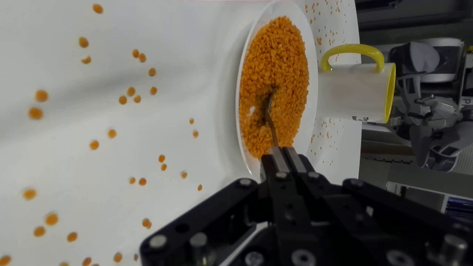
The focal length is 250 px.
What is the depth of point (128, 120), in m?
0.14
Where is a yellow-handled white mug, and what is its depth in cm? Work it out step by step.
Location: (355, 85)
Edges: (353, 119), (360, 44)
Size in the image = √((360 − 353)² + (119 − 44)²) = 75 px
Physical size ≈ 10.1 cm
Depth = focal length × physical size / size in the image = 250 × 10.1 / 75 = 33.7 cm
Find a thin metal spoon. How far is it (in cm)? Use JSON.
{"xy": [268, 119], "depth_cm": 23.2}
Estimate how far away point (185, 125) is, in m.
0.17
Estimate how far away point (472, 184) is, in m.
1.92
